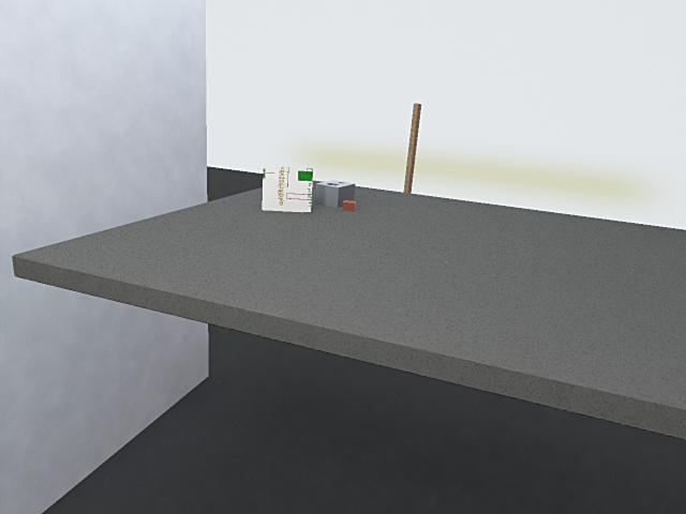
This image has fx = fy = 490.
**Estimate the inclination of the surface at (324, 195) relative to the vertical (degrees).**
0

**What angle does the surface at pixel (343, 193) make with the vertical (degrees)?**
1

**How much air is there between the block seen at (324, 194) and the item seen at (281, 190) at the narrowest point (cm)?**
1.1

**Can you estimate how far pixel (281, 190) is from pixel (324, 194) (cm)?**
12.0

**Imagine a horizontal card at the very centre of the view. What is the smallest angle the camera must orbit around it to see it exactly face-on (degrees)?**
72

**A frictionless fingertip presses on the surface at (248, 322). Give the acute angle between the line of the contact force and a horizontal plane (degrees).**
0

